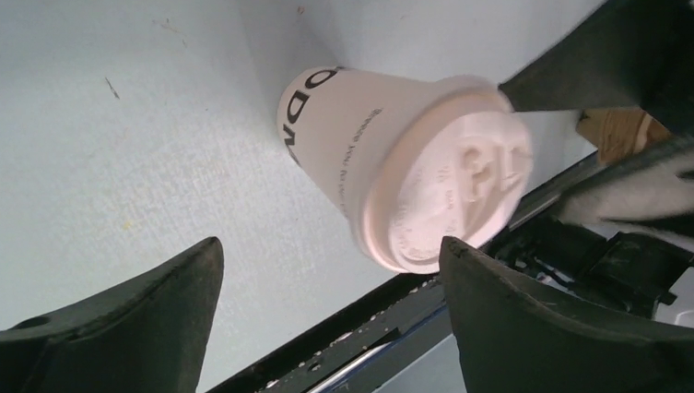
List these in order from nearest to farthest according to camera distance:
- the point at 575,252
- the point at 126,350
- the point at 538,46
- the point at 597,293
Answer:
the point at 126,350, the point at 538,46, the point at 597,293, the point at 575,252

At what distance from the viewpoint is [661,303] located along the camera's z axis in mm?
383

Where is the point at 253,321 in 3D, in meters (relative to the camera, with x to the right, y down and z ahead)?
(-0.072, 0.096, 0.302)

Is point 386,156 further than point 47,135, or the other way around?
point 47,135

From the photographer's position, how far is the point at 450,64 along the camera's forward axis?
0.298 m

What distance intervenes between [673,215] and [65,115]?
0.245m

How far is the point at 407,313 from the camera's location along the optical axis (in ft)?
1.381

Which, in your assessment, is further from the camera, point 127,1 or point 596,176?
point 127,1

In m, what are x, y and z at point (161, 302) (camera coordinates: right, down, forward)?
(-0.045, 0.026, 0.094)

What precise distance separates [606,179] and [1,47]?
0.232 m

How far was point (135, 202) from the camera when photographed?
0.211 m

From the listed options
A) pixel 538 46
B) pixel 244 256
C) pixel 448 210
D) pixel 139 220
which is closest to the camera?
pixel 448 210

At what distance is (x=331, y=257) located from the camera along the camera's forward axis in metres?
0.320

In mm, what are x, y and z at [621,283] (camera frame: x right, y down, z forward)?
(277, 88, 405)

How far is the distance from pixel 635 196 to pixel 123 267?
245 mm

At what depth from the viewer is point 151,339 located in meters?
0.089

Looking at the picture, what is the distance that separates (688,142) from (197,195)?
220 mm

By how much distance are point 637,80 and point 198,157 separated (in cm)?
23.3

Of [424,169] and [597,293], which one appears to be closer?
[424,169]

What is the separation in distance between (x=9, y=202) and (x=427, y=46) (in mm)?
259

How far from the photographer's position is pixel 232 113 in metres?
0.220

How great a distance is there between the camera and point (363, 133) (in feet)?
0.534

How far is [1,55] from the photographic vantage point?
154mm
